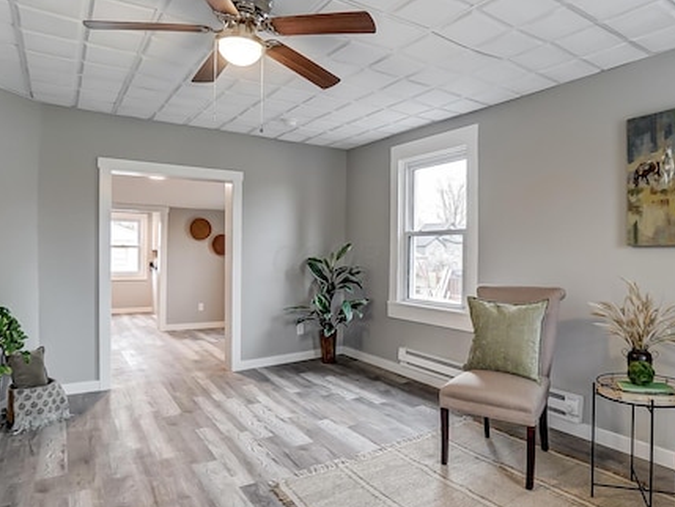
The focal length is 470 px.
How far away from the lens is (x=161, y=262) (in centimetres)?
799

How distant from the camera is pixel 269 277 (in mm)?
5306

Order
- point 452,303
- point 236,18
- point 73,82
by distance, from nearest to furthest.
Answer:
point 236,18, point 73,82, point 452,303

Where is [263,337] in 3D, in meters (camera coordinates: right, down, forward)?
(-0.80, 0.93, 5.27)

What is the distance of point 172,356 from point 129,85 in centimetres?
338

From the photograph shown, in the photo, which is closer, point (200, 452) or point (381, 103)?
point (200, 452)

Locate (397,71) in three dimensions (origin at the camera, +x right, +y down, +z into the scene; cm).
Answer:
(41, -122, 315)

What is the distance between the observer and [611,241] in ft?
9.79

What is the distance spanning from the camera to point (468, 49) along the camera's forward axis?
9.12 ft

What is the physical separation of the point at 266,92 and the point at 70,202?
2062 millimetres

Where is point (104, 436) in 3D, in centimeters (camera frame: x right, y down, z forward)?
(-157, 125, 333)

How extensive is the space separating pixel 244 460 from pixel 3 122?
3147mm

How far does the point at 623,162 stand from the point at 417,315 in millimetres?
2295

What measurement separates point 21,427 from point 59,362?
2.89 feet

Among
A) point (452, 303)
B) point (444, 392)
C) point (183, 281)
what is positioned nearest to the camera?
point (444, 392)

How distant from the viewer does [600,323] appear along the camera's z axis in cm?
302

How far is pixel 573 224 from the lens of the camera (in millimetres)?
3214

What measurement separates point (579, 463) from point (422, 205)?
8.92 ft

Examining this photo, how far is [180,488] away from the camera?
2599 mm

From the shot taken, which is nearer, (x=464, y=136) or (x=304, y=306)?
(x=464, y=136)

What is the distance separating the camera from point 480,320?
3.05 metres

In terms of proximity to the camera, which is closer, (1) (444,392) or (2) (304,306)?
(1) (444,392)

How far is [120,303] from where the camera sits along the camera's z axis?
9.56m
